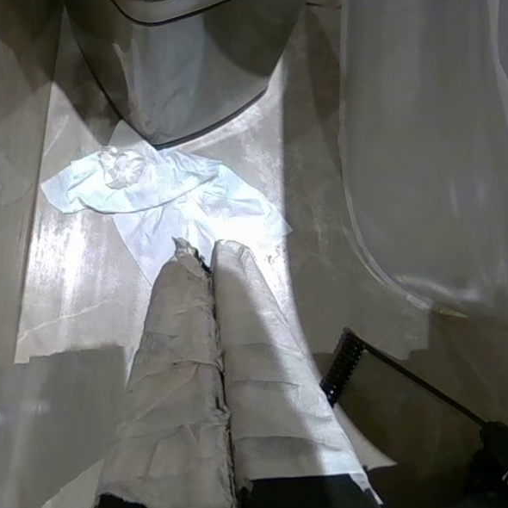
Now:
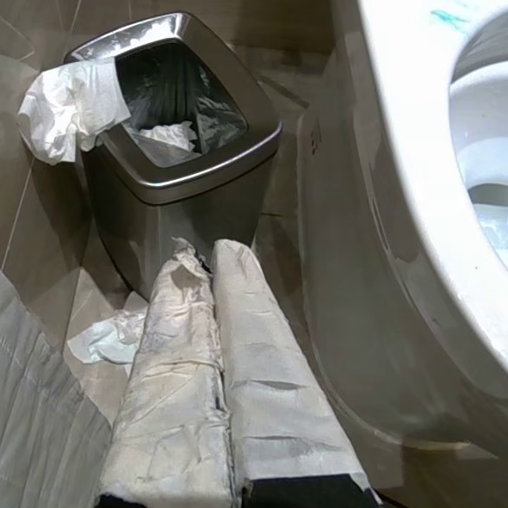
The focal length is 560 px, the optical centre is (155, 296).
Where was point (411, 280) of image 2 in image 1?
out of view
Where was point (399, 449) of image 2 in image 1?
[428, 314]
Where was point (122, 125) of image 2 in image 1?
out of view
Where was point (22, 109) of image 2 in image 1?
out of view
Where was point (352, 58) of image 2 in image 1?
out of view
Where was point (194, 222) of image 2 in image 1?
[205, 44]
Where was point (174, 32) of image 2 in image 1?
out of view
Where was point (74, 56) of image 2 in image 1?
out of view
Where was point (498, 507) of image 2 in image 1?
out of view
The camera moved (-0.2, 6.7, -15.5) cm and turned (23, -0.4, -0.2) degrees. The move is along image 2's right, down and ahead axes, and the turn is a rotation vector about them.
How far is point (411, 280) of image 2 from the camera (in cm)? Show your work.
Match in image 1: out of view, so can't triangulate
Depth by eye ≈ 40.2 cm
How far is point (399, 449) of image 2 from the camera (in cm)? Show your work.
Match in image 1: (428, 314)
Lens distortion: small
With the camera's turn undone = (428, 314) rotated by (-23, 0.4, 0.2) degrees = (461, 557)
Disparity in y = 557 - 449 = 108 px
Pixels from centre = 557 - 296 = 261 px
Depth = (focal length · move down - pixels from centre · move ahead) / disparity = (560 · 6.7 - 261 · (-15.5)) / 108 = (3752 - (-4045.5)) / 108 = 7797.5 / 108 = 72.2 cm
